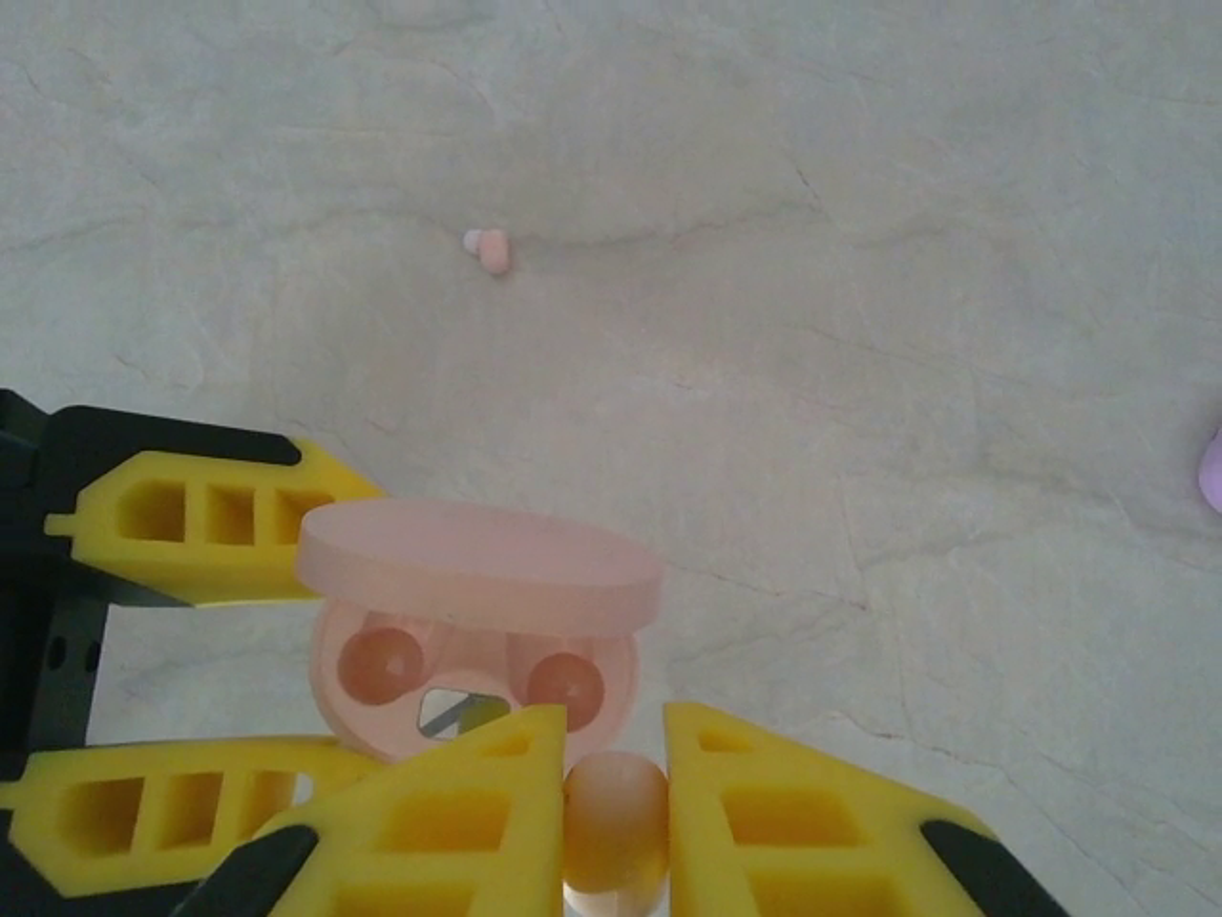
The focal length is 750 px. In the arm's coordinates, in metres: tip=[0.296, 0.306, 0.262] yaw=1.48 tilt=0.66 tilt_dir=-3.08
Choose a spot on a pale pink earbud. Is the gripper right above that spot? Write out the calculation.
Pale pink earbud: pixel (615, 826)
Going straight down, the gripper lands at: (614, 744)
Offset right in the picture ~ 0.002 m
Offset up in the picture ~ -0.008 m
Picture right, in the arm's axes = (cos(yaw), sin(yaw)) = (cos(1.48), sin(1.48)) = (0.091, 0.996)
Picture up, in the arm's axes = (-sin(yaw), cos(yaw)) = (-0.996, 0.091)
Move = offset right * picture right + offset up * picture up = 0.002 * (0.091, 0.996) + (-0.008) * (-0.996, 0.091) = (0.008, 0.001) m
Target = tip + move = (0.296, 0.306) + (0.008, 0.001) = (0.304, 0.307) m
Length of the move = sqrt(0.008**2 + 0.001**2) = 0.008 m
Lined up (within 0.02 m)? 0.008 < 0.02, so yes
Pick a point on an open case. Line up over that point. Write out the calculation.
Open case: pixel (474, 669)
Going straight down, the gripper lands at: (614, 744)
Offset right in the picture ~ -0.029 m
Offset up in the picture ~ 0.005 m
Picture right, in the arm's axes = (cos(yaw), sin(yaw)) = (cos(1.48), sin(1.48)) = (0.091, 0.996)
Picture up, in the arm's axes = (-sin(yaw), cos(yaw)) = (-0.996, 0.091)
Move = offset right * picture right + offset up * picture up = -0.029 * (0.091, 0.996) + 0.005 * (-0.996, 0.091) = (-0.008, -0.028) m
Target = tip + move = (0.296, 0.306) + (-0.008, -0.028) = (0.288, 0.278) m
Length of the move = sqrt((-0.008)**2 + (-0.028)**2) = 0.029 m
Lined up to begin with (within 0.02 m)? 0.029 >= 0.02, so no
